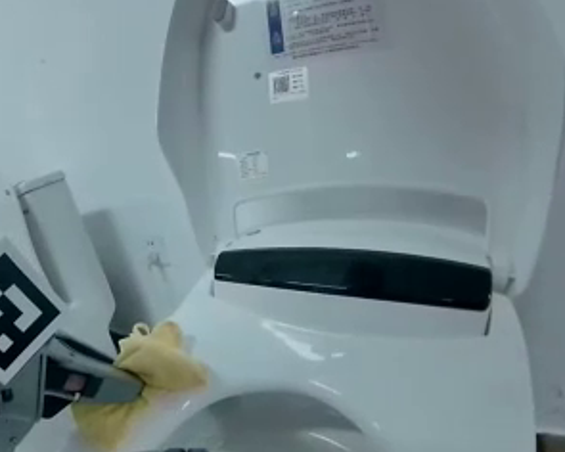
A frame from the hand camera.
**How far is the surface at [203, 112] to the surface at [382, 334]?**
35.9 cm.

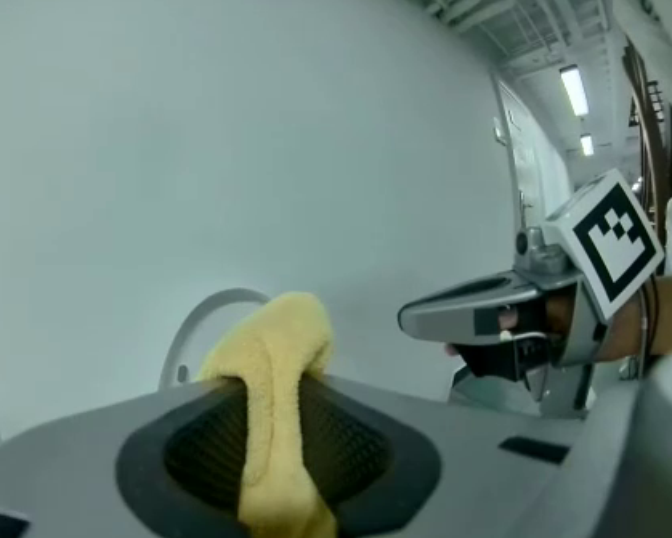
**How far is the surface at [97, 236] to the surface at [372, 243]?**
76.0 cm.

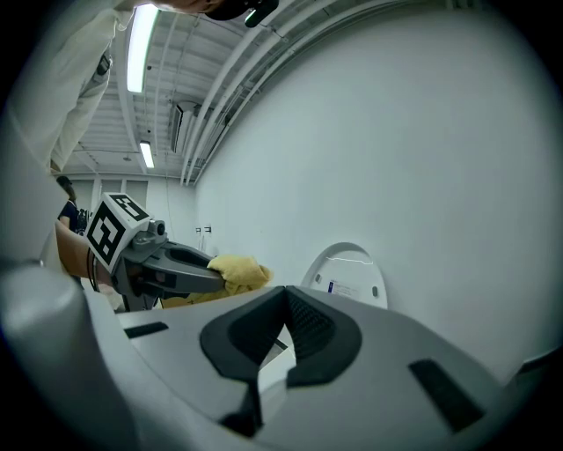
**How far is the surface at [288, 186] to the surface at [197, 156]?**
242.9 cm.

